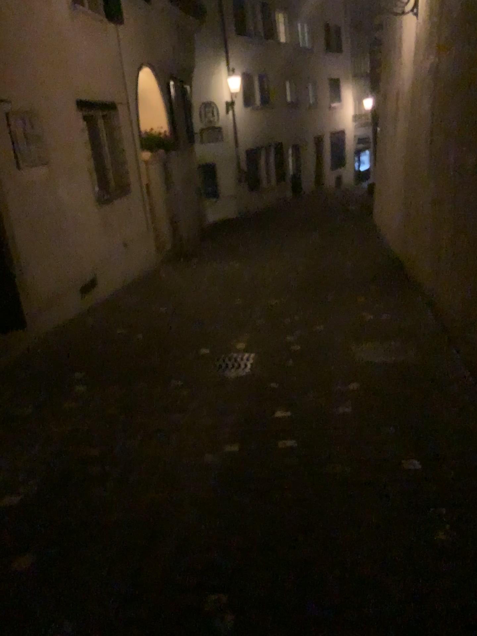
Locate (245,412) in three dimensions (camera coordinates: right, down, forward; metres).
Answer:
(0.06, 0.68, 3.59)

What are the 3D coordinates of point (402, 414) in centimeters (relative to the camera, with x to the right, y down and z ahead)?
(102, 64, 328)

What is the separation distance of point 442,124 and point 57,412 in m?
3.89

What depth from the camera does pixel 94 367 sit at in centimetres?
464

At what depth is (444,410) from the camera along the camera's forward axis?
3.27 m

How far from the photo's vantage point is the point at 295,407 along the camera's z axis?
3.58m

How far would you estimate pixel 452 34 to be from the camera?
4277 mm

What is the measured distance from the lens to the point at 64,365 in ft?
15.6

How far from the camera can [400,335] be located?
16.1 feet

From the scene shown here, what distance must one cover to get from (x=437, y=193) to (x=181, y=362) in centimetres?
274

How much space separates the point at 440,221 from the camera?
4758 mm

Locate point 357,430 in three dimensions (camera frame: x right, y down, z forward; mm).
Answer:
(713, 703, 3152)

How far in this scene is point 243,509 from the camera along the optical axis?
98.1 inches

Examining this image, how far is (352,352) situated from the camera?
456 cm
